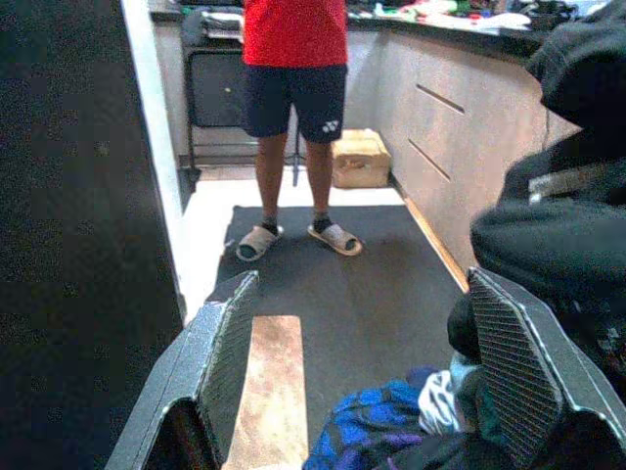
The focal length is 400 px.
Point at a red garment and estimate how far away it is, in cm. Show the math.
Position in the image: (290, 33)
Opposite edges: (245, 33), (345, 33)
Span in the image = 345 − 245 = 100 px
True span ≈ 28.6 cm
Depth = focal length × true span ÷ span in the image = 400 × 28.6 ÷ 100 = 114.4 cm
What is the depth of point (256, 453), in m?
0.83
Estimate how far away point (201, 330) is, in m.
0.08
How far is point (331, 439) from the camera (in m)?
0.41
